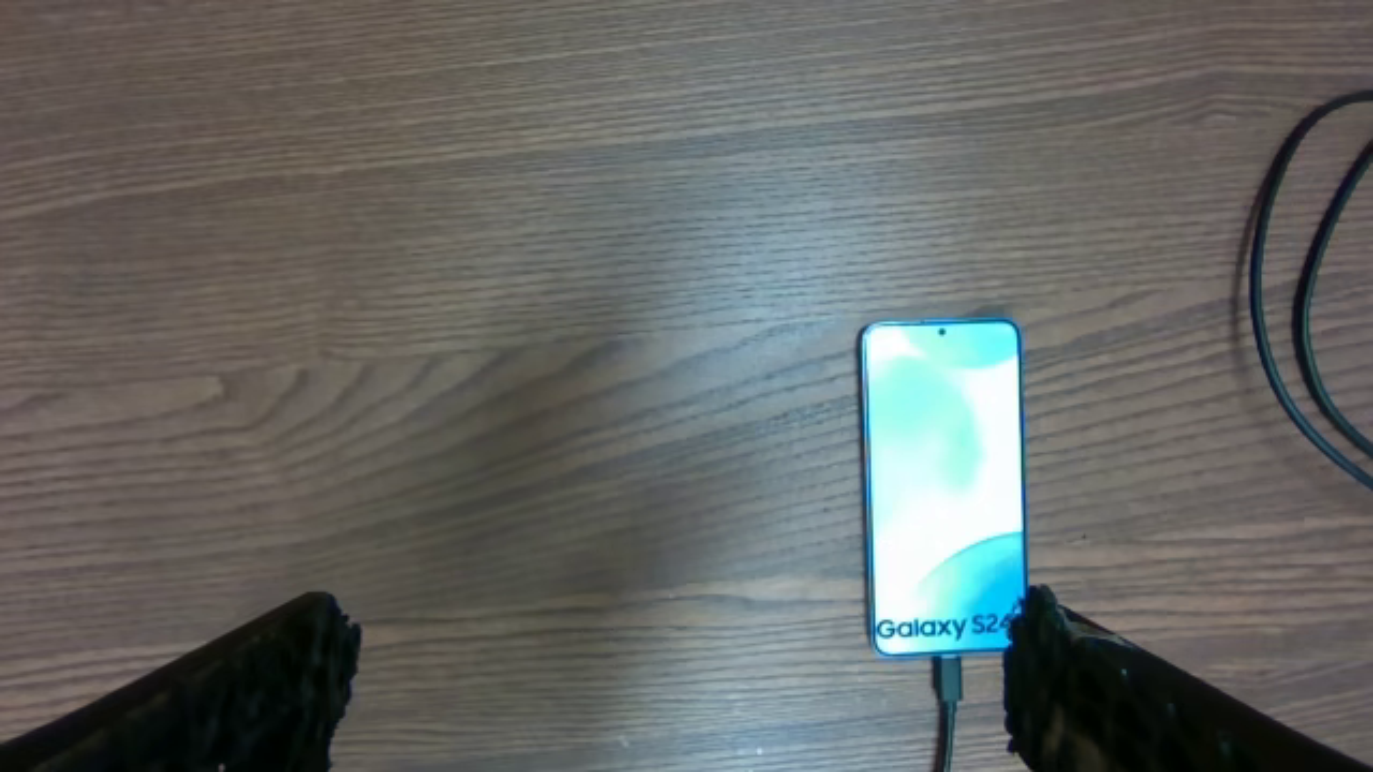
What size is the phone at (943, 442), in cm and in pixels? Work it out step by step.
True span ≈ 15.7 cm
Opposite edges: (939, 320), (950, 652)
Span in the image = sqrt((950 - 939)^2 + (652 - 320)^2) = 332 px
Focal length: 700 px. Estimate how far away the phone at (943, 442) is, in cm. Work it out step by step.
Distance = focal length * true span / span in the image = 700 * 15.7 / 332 = 33.1 cm
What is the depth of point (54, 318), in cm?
32.0
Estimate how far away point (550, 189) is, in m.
0.326
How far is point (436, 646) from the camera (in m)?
0.329
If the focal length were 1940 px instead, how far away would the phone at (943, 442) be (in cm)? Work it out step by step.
Distance = focal length * true span / span in the image = 1940 * 15.7 / 332 = 91.7 cm
